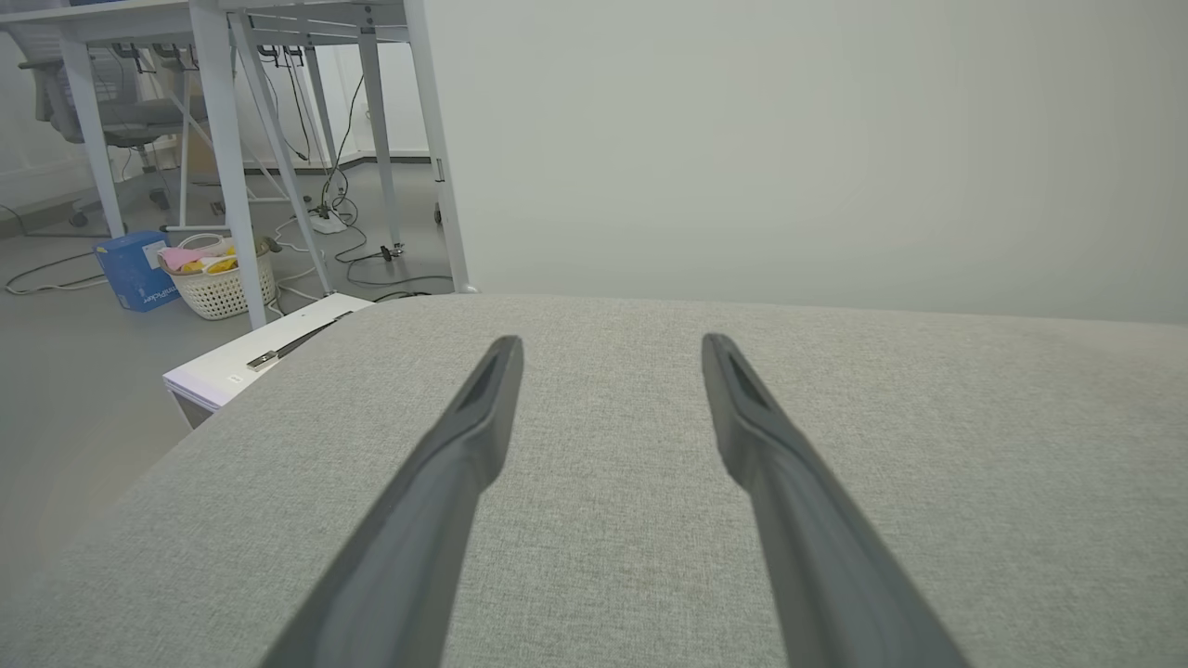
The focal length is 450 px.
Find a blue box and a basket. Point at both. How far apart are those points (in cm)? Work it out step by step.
Blue box: at (142, 284), depth ≈ 128.1 cm
Basket: at (212, 290), depth ≈ 120.4 cm
Offset across the image ≈ 29.2 cm
Depth offset = 128.1 − 120.4 = 7.7 cm
Distance = √(offset across the image² + depth offset²) = √(29.2² + 7.7²) = 30.2 cm
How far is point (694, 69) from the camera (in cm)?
56.9
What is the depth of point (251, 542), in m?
0.240
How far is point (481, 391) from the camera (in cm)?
8.6
